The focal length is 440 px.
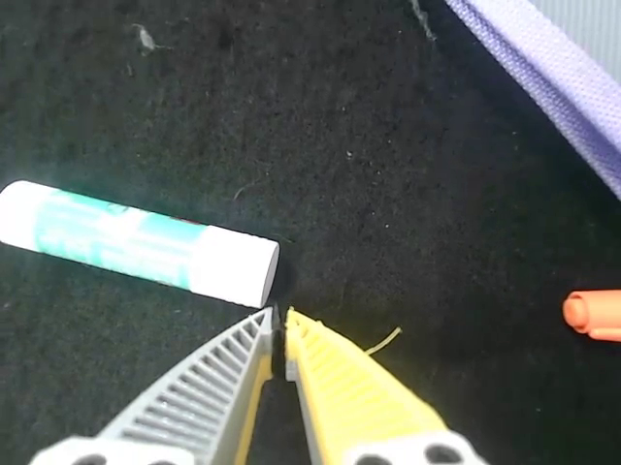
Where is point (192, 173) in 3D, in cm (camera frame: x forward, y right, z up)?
(15.7, -3.8, 1.9)

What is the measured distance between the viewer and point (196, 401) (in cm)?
8.8

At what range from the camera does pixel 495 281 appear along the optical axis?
0.149m

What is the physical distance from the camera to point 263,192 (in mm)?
155

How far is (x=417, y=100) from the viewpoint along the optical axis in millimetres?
156

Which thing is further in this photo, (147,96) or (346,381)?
(147,96)

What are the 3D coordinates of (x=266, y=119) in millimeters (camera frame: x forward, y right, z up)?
(158, -12, 39)

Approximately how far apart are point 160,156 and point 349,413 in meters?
0.113

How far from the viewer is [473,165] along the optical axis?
0.502 ft

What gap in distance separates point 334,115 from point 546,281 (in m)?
0.091

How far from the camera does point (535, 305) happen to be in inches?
5.79

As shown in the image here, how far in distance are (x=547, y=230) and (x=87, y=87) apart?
0.557 feet

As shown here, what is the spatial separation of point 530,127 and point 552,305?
0.200ft

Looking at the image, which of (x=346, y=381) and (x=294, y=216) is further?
(x=294, y=216)

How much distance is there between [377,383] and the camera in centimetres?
9.2

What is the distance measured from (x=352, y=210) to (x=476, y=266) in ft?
0.150

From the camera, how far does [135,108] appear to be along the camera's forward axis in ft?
0.527

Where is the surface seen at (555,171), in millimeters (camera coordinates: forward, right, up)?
(151, 87, 19)

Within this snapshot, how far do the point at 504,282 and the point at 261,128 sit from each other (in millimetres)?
99

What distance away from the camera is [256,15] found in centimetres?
16.2

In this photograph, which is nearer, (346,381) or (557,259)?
(346,381)
